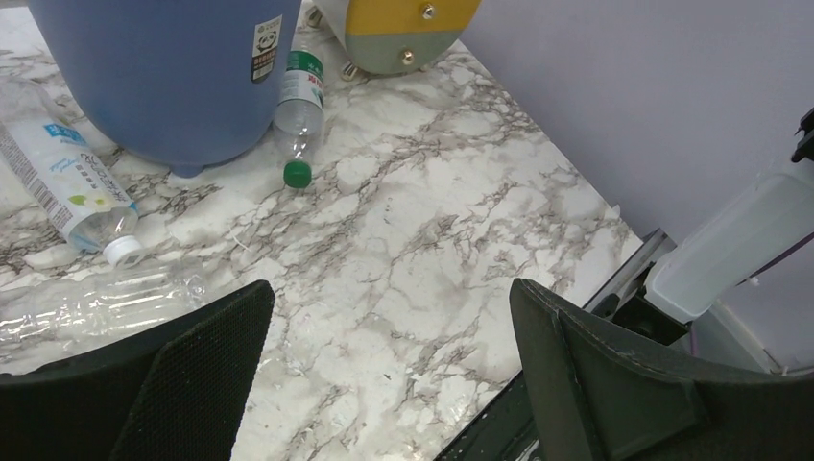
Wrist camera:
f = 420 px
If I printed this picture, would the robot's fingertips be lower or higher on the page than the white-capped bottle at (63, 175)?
lower
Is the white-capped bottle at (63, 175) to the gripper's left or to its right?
left
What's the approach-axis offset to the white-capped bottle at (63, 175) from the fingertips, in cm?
19.4
